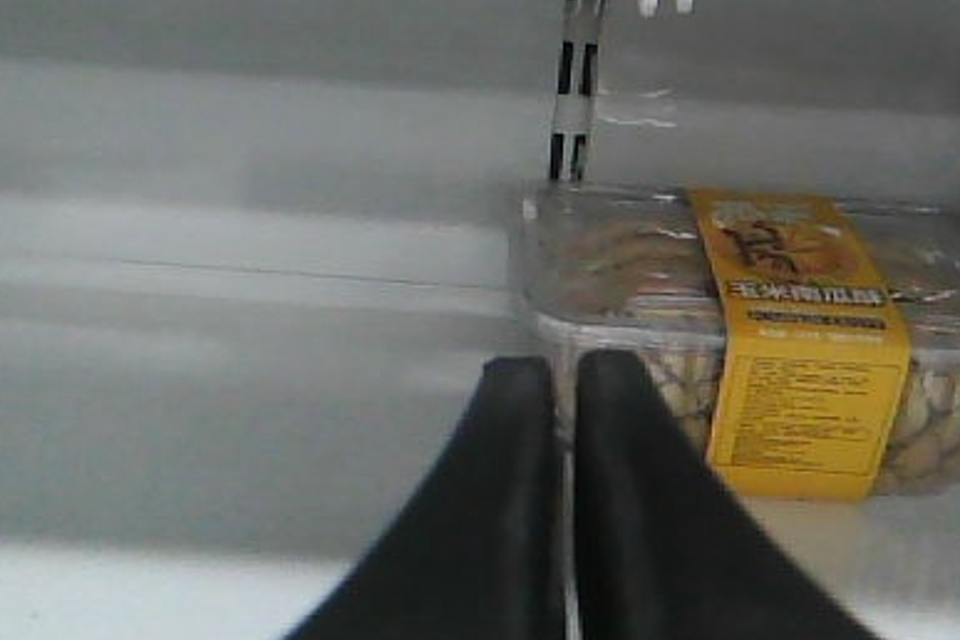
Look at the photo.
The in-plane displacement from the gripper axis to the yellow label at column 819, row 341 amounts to 11 centimetres right and 18 centimetres down.
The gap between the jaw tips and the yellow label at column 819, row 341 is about 38 centimetres.
